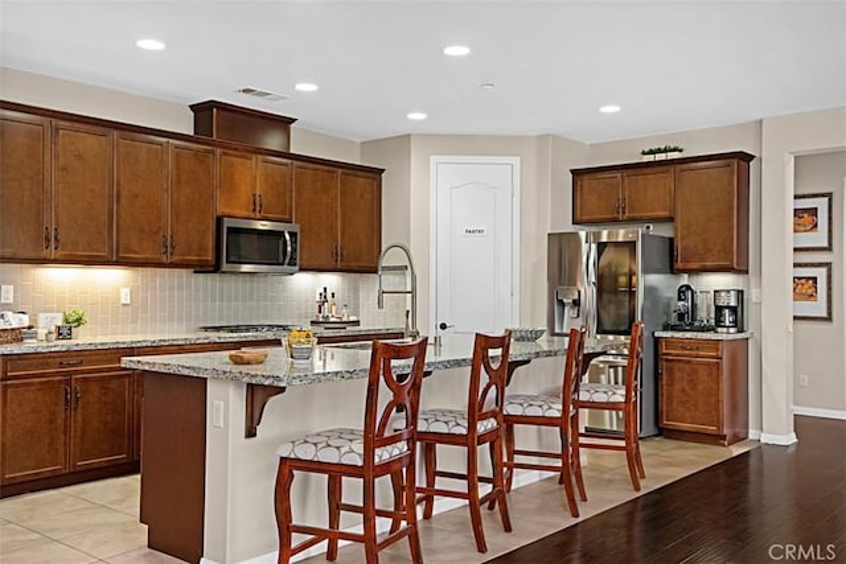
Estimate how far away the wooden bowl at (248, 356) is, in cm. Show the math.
Endpoints: (228, 357), (267, 357)
Physical size ≈ 16.6 cm
Apparent size = 267 − 228 = 39 px
Focal length ≈ 770 px
Depth = focal length × physical size ÷ apparent size = 770 × 16.6 ÷ 39 = 327.7 cm
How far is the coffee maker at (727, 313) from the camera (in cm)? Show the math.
Endpoints: (728, 289), (728, 332)
Physical size ≈ 36.8 cm
Apparent size = 332 − 289 = 43 px
Depth = focal length × physical size ÷ apparent size = 770 × 36.8 ÷ 43 = 659.0 cm
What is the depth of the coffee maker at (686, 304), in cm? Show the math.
Endpoints: (685, 283), (685, 326)
Physical size ≈ 37.4 cm
Apparent size = 326 − 283 = 43 px
Depth = focal length × physical size ÷ apparent size = 770 × 37.4 ÷ 43 = 669.7 cm
